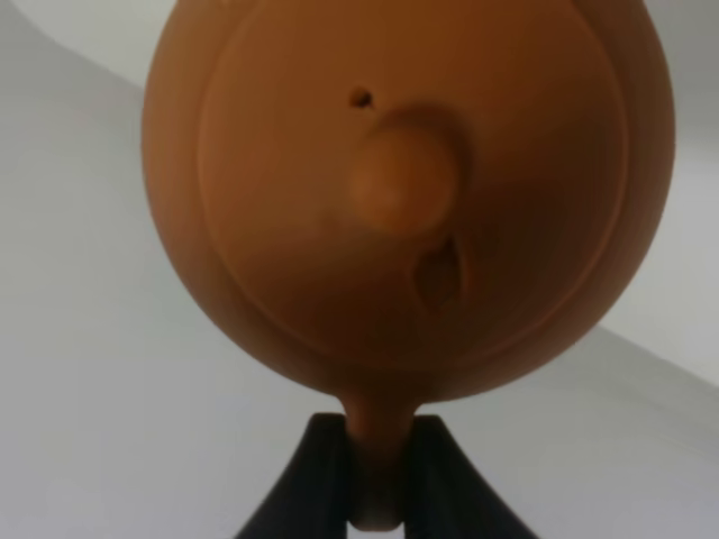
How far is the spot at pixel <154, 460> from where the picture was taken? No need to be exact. 42 cm, roughly.
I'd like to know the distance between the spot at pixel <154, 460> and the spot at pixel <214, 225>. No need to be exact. Approximately 36 cm.
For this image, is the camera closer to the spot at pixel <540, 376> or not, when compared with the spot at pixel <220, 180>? No
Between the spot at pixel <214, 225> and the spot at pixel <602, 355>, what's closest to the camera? Pretty sure it's the spot at pixel <214, 225>.
